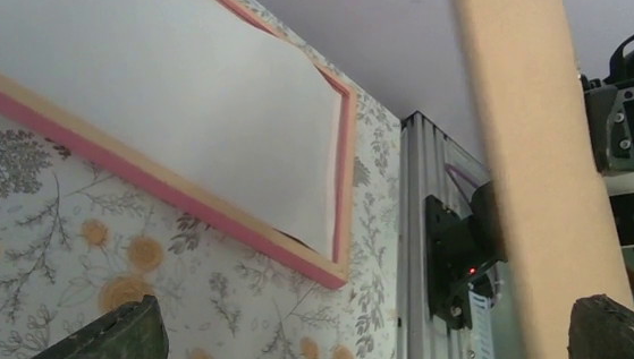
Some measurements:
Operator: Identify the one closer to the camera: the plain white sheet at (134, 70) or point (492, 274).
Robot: plain white sheet at (134, 70)
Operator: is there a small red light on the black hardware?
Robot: Yes, a small red light is visible on it.
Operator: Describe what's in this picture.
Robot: A tilted view of a shallow pink and wood-toned tray holding a white sheet on a floral-patterned surface, with a metal rail, black hardware and a long tan piece on the right.
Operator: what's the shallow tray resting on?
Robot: A floral-patterned surface.
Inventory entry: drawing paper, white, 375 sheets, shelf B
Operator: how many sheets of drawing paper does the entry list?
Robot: The entry lists 375 sheets.
